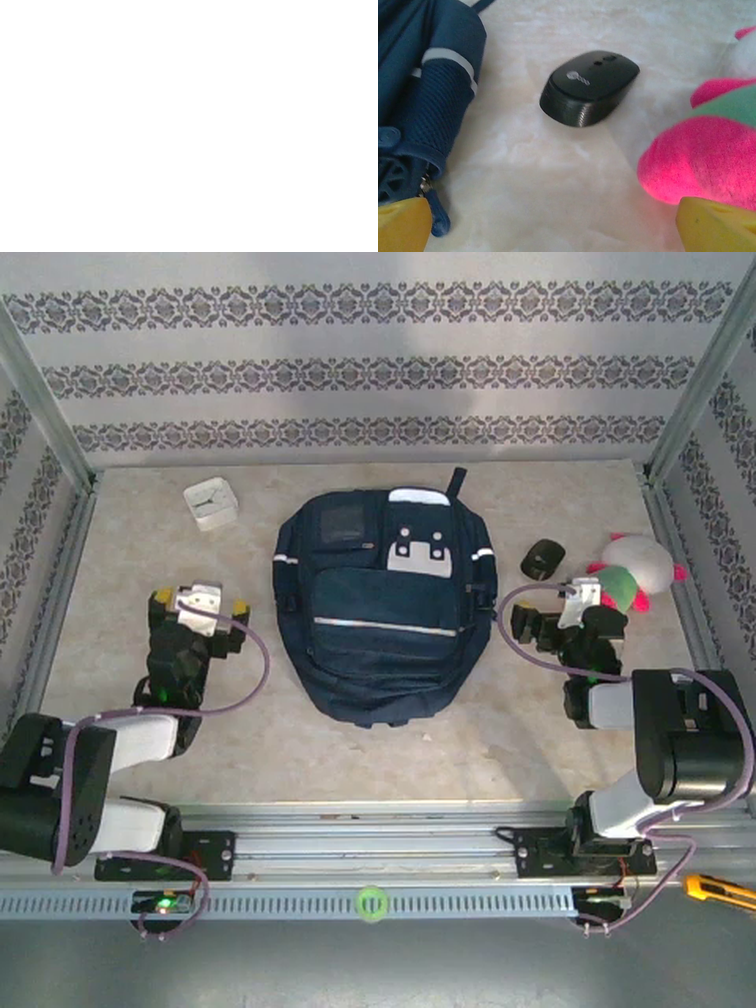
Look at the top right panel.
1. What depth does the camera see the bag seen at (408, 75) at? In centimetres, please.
18 cm, roughly.
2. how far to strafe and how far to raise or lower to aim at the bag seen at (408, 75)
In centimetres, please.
Needs 11 cm left and 2 cm up to point at the bag seen at (408, 75).
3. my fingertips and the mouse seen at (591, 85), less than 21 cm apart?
yes
